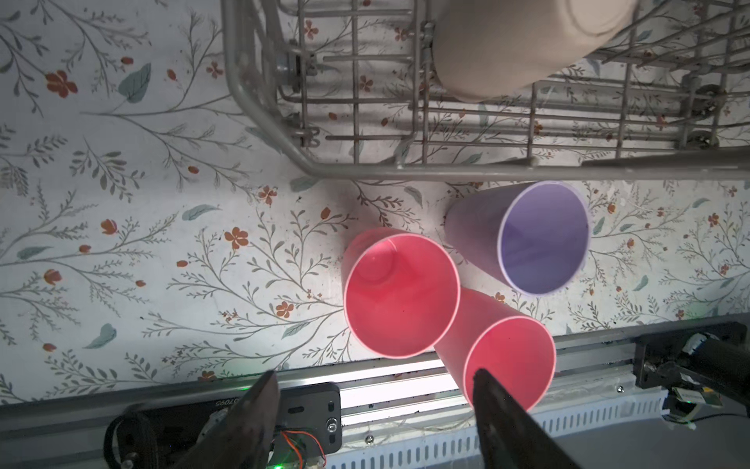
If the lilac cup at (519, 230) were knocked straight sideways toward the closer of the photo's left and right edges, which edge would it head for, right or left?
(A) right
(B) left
A
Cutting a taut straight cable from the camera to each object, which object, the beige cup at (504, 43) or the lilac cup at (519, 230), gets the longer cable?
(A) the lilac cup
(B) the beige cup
A
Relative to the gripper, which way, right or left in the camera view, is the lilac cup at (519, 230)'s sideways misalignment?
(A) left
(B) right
B
